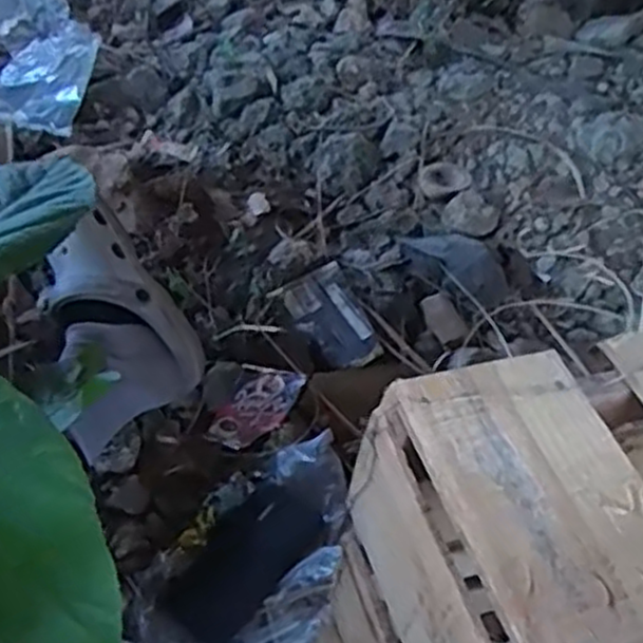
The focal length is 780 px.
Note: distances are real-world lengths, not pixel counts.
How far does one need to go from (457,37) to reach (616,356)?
101.6cm

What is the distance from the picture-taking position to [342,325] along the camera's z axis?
92.5cm

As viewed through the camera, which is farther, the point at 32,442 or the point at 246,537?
the point at 246,537

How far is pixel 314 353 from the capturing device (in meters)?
0.902

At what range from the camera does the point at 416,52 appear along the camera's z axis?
128.2cm

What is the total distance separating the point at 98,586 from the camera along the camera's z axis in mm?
387

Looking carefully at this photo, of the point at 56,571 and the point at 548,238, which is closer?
the point at 56,571

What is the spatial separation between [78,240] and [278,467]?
0.311 m

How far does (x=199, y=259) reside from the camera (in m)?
0.993

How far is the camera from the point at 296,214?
3.452 ft

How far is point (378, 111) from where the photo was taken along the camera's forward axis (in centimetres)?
116.7

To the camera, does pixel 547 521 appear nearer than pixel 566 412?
Yes

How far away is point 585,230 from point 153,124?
2.009 feet

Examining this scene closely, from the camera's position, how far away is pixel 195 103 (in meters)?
1.141

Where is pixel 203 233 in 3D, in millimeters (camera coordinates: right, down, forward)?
(-154, -108, 1007)

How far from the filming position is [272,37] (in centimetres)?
127.9

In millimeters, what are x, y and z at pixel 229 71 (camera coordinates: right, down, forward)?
(-140, -363, 1194)

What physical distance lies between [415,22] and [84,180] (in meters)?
0.904

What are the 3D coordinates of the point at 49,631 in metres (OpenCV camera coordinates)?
(-0.142, 0.162, 0.381)

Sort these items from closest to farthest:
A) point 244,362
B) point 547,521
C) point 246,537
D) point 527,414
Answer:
point 547,521, point 527,414, point 246,537, point 244,362

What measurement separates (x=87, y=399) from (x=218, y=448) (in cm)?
18.9

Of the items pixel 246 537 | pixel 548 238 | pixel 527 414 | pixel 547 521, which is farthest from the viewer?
pixel 548 238

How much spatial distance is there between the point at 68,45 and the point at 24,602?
981 mm
